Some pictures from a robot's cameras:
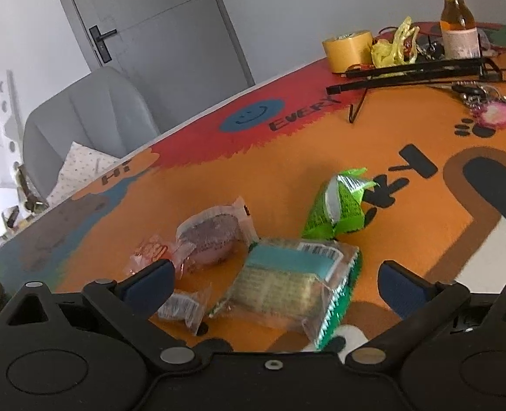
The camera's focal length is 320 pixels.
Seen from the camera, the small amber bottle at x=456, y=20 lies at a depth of 30 cm.
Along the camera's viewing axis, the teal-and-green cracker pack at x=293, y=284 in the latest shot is 16 cm out.
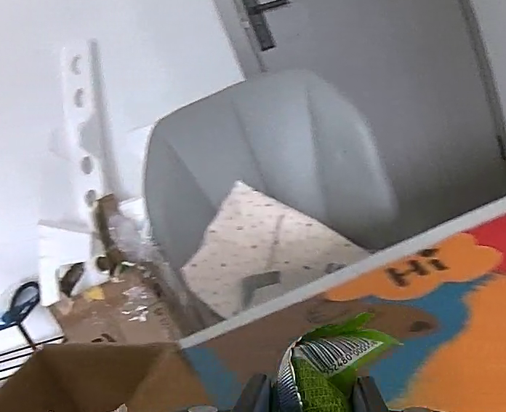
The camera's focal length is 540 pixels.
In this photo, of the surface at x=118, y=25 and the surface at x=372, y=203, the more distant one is the surface at x=118, y=25.
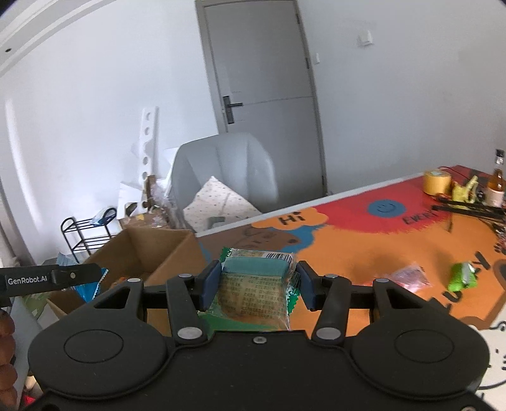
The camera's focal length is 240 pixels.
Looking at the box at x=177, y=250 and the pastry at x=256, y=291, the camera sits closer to the pastry.
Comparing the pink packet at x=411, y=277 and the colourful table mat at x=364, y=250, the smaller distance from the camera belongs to the pink packet.
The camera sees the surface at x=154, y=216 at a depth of 160 cm.
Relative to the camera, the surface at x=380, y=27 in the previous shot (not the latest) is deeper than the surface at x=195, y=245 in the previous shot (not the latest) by 77 cm.
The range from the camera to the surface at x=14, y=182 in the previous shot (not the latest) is 192 cm.
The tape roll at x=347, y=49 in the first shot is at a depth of 42 cm.
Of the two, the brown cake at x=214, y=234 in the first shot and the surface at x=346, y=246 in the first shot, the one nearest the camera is the surface at x=346, y=246 in the first shot.
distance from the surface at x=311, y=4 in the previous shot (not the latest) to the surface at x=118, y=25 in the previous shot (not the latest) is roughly 67 cm
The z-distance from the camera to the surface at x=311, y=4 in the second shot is 179 cm.
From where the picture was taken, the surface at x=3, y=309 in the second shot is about 175 cm away.
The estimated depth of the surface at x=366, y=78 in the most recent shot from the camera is 113 cm.
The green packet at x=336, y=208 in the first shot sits 19 cm from the camera.
